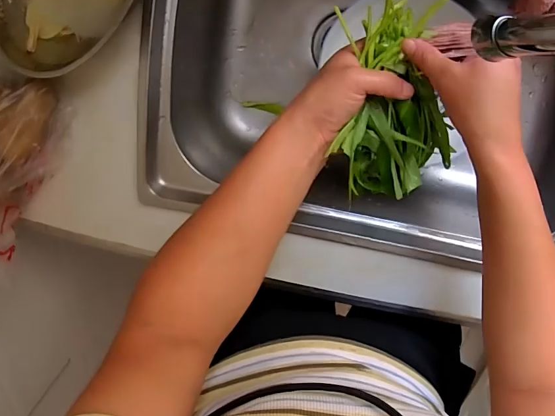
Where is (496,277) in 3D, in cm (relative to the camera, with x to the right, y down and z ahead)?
(17.0, 5.1, 27.8)

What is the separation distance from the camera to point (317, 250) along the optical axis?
470 millimetres

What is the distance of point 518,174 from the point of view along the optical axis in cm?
25.2

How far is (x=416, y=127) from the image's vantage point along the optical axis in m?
0.34

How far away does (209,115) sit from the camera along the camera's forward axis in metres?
0.56

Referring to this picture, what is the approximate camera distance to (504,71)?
0.24 m

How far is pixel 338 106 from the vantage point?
0.31 m

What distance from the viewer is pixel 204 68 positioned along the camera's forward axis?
1.751 feet

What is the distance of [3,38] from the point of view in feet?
1.25

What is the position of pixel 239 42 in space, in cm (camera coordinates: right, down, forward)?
(-5.7, -24.3, 55.5)

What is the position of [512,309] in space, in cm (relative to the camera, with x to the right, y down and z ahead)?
(17.8, 7.4, 26.1)

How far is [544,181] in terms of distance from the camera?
47.3 centimetres
